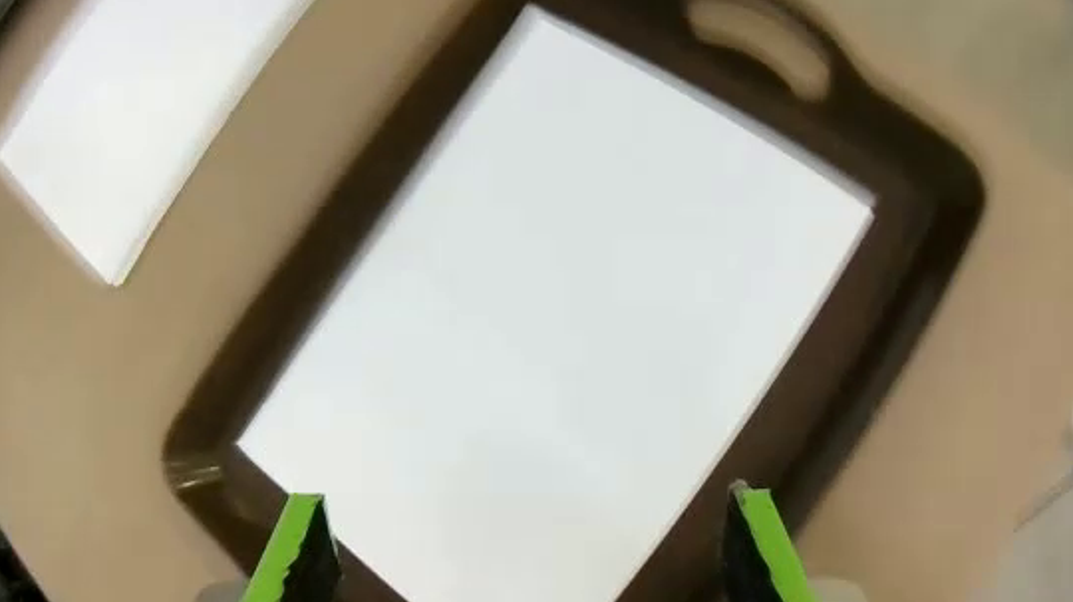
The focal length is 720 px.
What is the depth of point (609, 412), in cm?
33.7
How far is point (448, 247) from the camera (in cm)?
37.2
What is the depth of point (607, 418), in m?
0.337
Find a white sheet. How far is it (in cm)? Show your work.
Position in the image: (603, 265)
Endpoints: (377, 232), (716, 458)
Size in the image = √((716 - 377)² + (458 - 232)²) = 407 px
True size ≈ 21.0 cm
Depth = focal length × true size / size in the image = 720 × 21.0 / 407 = 37.1 cm
